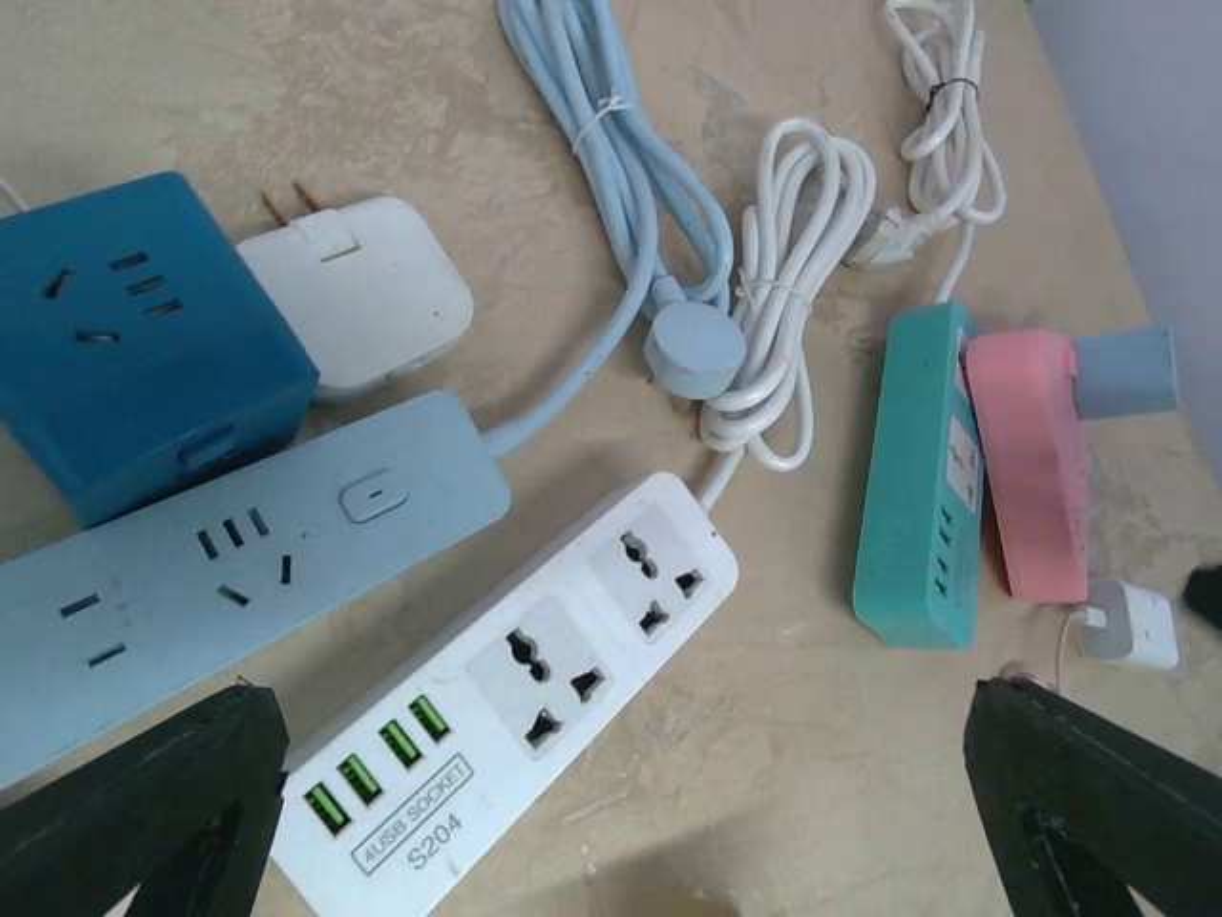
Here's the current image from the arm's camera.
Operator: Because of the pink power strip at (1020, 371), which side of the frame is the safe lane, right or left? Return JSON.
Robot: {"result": "left"}
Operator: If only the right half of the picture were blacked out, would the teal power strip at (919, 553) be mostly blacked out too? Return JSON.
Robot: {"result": "yes"}
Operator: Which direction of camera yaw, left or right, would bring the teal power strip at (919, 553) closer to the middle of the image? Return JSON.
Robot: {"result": "right"}
